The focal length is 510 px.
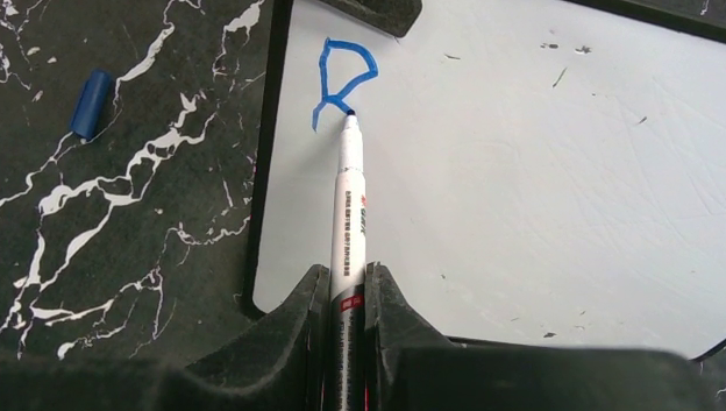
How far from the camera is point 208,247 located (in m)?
0.31

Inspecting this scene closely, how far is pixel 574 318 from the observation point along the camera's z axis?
291 mm

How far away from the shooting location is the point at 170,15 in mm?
326

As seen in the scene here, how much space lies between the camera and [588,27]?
0.16 metres

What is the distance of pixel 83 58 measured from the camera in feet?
1.02

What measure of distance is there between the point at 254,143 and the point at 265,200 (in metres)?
0.11

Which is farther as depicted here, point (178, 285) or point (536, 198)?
point (178, 285)

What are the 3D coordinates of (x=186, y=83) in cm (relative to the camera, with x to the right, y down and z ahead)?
(-11.1, -7.7, 32.1)

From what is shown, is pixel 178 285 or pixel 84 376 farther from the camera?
pixel 178 285

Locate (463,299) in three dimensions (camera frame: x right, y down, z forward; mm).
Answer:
(56, 53, 279)

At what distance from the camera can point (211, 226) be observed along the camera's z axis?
309mm

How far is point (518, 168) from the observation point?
0.689 ft

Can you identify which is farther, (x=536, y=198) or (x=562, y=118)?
(x=536, y=198)

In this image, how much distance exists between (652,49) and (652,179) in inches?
2.60

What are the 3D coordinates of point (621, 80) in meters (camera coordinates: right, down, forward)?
(0.093, -0.045, 0.179)

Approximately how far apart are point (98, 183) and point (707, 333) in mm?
377

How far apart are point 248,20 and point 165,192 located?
126 millimetres

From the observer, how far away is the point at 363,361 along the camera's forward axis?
0.389 feet

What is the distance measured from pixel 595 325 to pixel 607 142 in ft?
0.47

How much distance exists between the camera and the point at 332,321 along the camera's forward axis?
12.9cm

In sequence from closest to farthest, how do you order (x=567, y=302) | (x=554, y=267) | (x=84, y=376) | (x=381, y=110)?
(x=84, y=376), (x=381, y=110), (x=554, y=267), (x=567, y=302)

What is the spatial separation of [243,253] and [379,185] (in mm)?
129

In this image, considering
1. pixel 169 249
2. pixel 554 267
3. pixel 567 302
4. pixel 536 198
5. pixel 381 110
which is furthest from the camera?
pixel 169 249
